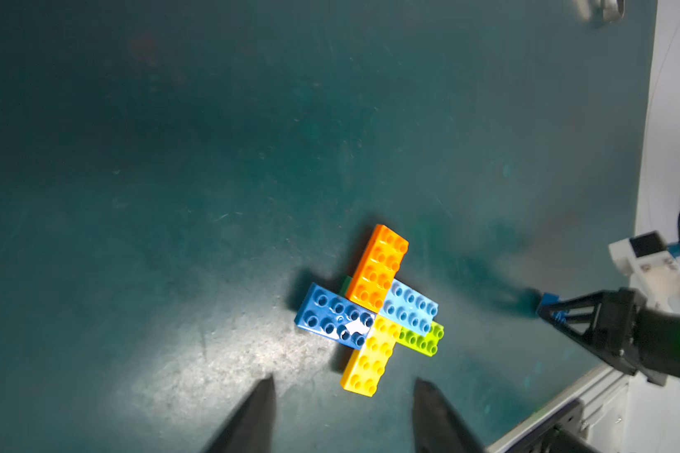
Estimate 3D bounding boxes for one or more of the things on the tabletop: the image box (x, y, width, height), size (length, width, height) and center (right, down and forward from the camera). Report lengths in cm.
- green toy brick: [397, 322, 47, 35]; [5.5, 3.2, 1.6]; [7.6, 10.7, 26.8] cm

